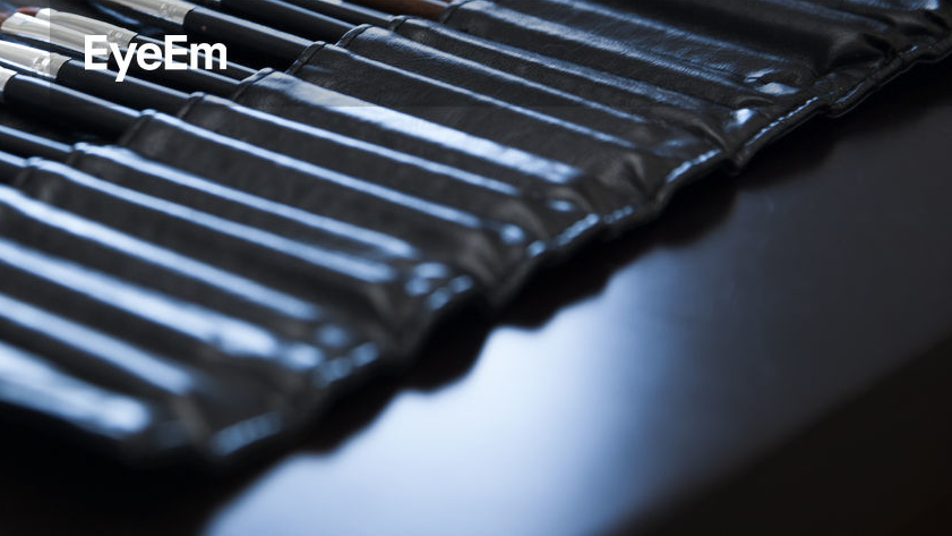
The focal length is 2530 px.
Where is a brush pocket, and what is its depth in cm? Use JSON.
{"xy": [541, 136], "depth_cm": 56.9}
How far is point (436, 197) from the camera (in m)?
0.540
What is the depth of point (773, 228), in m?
0.560
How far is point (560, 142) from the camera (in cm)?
56.5
